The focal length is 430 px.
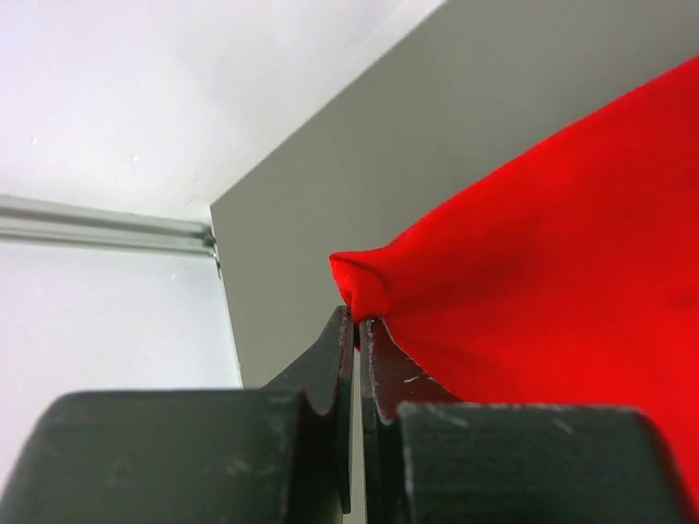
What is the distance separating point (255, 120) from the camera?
13.71 inches

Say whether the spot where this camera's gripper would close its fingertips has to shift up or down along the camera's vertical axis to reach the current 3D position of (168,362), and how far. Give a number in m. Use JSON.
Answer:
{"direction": "down", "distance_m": 0.082}

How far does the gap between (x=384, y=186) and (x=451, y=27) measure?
0.112m

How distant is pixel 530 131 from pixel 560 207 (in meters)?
0.061

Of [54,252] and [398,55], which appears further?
[54,252]

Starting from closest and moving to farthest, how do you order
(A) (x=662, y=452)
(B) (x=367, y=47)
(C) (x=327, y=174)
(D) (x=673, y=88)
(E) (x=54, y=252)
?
(A) (x=662, y=452), (D) (x=673, y=88), (B) (x=367, y=47), (C) (x=327, y=174), (E) (x=54, y=252)

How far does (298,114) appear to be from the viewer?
13.96 inches

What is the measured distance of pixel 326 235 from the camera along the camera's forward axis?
1.120 feet

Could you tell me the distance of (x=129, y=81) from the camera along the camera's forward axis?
27.8cm

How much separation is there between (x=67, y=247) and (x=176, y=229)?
10.5 centimetres

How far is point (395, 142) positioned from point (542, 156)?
12.0 cm

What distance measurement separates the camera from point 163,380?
417mm

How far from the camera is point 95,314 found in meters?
0.392

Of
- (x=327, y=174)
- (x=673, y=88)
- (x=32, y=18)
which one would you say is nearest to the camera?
(x=673, y=88)

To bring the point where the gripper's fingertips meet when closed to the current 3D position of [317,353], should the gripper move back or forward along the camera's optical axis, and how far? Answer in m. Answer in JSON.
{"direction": "back", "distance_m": 0.049}

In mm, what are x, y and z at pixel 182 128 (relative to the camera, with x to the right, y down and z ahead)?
(-136, -106, 334)

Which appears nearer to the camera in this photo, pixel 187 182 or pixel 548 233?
pixel 548 233

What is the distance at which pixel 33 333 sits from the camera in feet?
1.152

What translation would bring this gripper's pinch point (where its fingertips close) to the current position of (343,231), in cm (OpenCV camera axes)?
(-1.0, -4.3, 18.1)

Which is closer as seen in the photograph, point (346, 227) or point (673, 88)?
point (673, 88)

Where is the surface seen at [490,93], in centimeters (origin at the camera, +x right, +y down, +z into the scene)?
(8.3, -10.4, 25.9)

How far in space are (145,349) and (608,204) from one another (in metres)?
0.405

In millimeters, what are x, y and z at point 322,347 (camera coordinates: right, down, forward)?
(-8, 21, 104)

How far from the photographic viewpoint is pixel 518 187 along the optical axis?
0.208m

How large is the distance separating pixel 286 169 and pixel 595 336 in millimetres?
275

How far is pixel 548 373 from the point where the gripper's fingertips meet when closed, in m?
0.119

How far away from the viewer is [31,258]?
0.369 m
